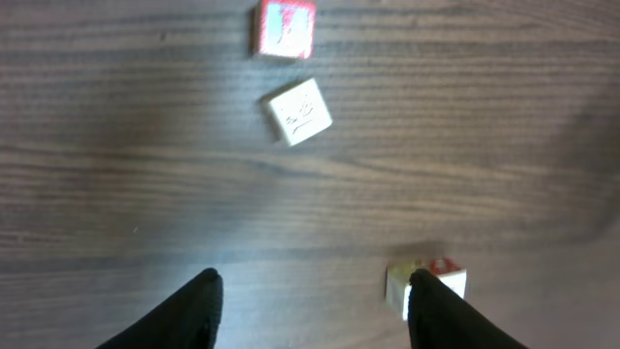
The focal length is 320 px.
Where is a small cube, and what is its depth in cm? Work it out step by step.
Location: (297, 108)
Opposite edges: (288, 89), (310, 136)
Size in the image = sqrt((310 - 288)^2 + (136 - 89)^2) = 52 px
True size: about 3.0 cm
Depth = focal length * true size / size in the image = 320 * 3.0 / 52 = 18.5 cm
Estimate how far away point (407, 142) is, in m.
0.25
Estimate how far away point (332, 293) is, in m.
0.26
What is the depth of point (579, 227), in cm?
34.0
